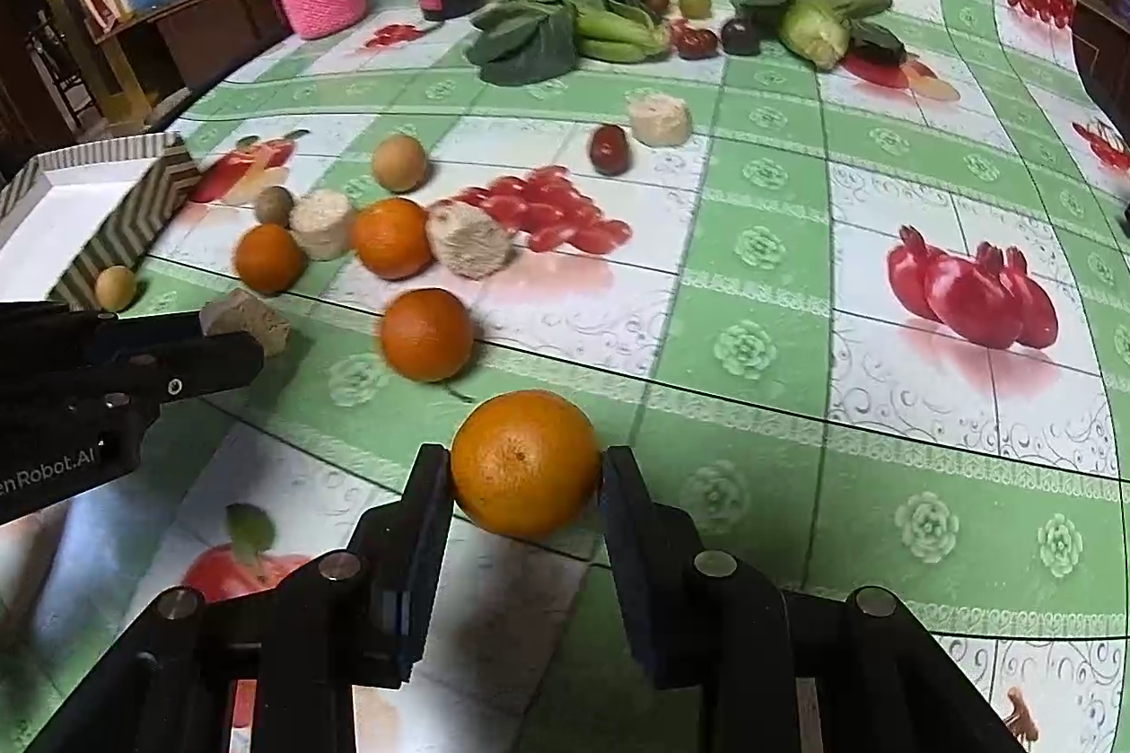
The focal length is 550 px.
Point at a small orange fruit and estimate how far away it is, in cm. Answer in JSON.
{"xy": [389, 230], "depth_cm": 20.0}
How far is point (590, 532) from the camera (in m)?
0.141
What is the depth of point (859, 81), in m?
0.271
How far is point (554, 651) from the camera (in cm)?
12.1
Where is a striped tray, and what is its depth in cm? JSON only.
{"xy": [85, 209], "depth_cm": 31.2}
